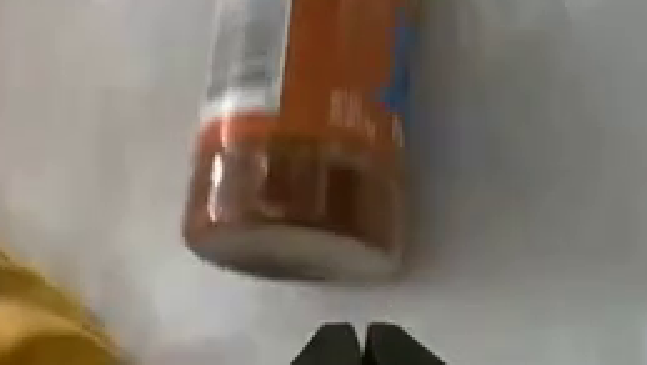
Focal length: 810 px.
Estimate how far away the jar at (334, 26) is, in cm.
17.3
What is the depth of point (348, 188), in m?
0.153
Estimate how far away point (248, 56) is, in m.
0.162
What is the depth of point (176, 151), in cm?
22.7
